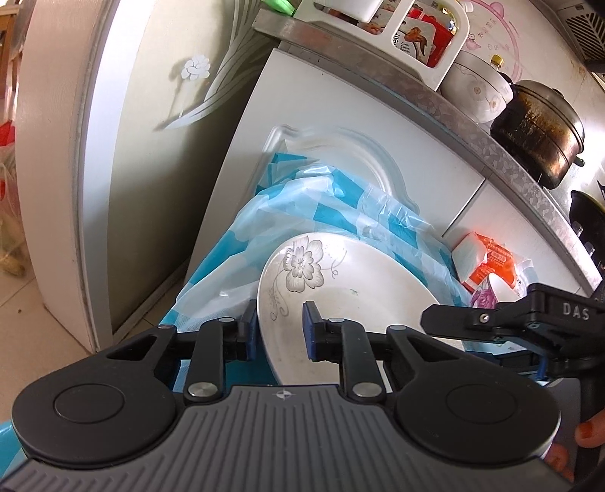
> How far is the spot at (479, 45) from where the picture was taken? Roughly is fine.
Looks like 57 cm.
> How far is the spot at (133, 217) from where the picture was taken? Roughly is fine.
Looks like 42 cm.
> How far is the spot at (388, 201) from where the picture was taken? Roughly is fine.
Looks like 39 cm.
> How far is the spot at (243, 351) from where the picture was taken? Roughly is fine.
Looks like 9 cm.
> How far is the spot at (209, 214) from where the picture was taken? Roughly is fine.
Looks like 52 cm.
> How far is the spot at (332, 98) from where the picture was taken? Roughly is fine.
Looks like 36 cm.
